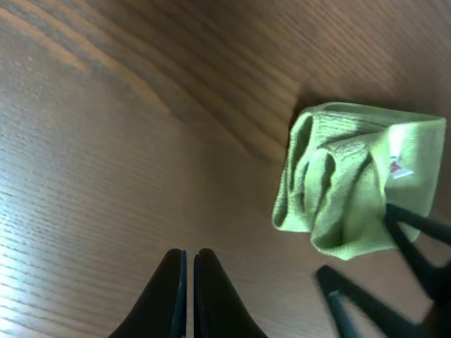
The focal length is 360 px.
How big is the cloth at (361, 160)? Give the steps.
True span ~ 13.0 cm
Opposite edges: (343, 259), (372, 106)
Apparent span = sqrt((372 - 343)**2 + (259 - 106)**2) = 156 px
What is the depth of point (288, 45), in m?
0.280
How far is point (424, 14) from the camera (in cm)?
32.8
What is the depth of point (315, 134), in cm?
26.9
